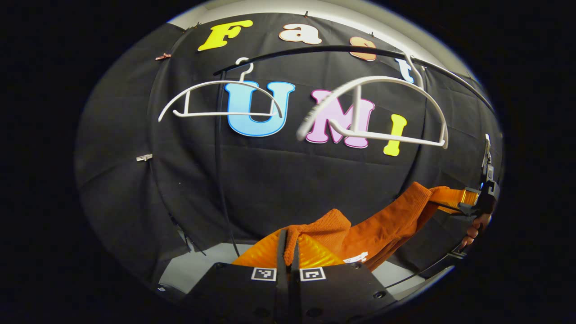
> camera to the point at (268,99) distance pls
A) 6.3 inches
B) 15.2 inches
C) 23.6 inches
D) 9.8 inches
C)
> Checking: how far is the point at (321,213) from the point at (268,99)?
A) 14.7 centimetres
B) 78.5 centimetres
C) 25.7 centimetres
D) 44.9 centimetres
B)
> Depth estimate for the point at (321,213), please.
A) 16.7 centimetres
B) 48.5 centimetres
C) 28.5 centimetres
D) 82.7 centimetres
D)
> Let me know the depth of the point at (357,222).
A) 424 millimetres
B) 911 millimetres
B)
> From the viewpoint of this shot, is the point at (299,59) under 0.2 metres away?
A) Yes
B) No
B)
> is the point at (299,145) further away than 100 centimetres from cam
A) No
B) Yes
A)
